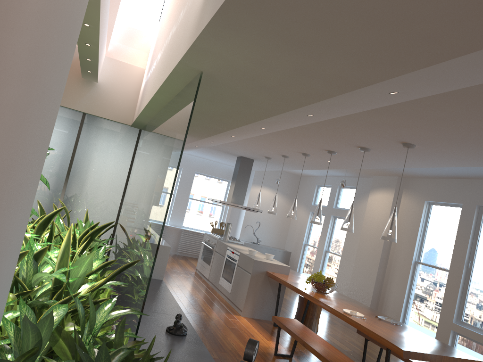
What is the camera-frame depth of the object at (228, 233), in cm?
795.7
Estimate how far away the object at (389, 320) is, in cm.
448.0
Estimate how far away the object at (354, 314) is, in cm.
438.8
